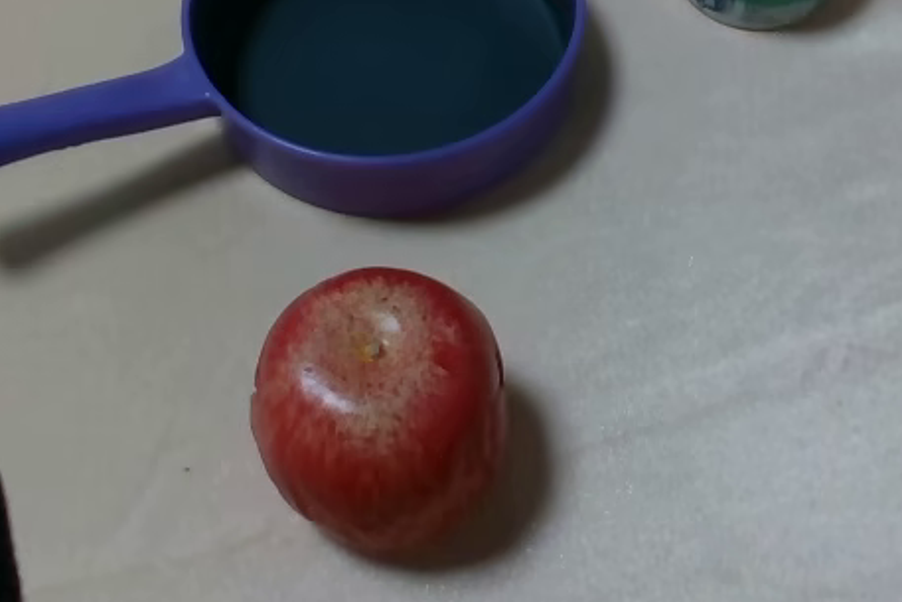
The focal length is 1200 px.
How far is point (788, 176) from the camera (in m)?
0.436
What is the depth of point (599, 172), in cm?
43.8
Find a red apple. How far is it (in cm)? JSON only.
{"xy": [381, 405], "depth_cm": 31.8}
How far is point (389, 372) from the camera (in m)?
0.322
